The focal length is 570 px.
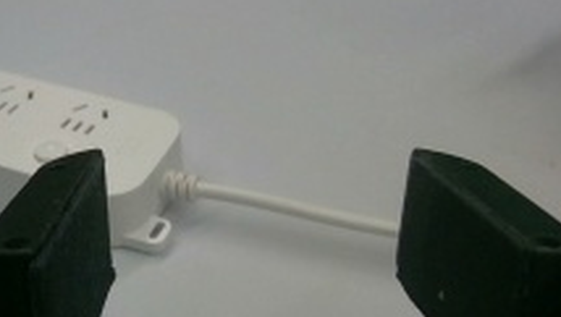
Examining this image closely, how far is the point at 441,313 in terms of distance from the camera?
100mm

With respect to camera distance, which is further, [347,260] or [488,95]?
[488,95]

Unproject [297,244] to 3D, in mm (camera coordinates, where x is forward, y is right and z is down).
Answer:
(261, 7, 40)

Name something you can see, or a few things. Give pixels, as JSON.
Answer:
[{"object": "cord", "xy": [289, 208]}]

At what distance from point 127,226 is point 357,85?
200 mm

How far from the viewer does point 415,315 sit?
0.774 ft

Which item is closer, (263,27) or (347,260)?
(347,260)

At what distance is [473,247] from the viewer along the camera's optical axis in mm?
91

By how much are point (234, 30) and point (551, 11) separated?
0.274 metres

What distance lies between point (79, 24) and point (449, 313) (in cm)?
38.9

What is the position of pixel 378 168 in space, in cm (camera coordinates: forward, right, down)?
(31.5, 5.2, 0.6)

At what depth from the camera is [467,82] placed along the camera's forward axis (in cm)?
40.3

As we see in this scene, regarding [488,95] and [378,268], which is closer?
[378,268]

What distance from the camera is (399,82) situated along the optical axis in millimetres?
395

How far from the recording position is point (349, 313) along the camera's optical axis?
23.3 cm

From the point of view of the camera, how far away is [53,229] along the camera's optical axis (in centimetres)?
8.0

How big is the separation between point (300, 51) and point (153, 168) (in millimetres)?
200

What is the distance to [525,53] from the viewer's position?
0.448 m
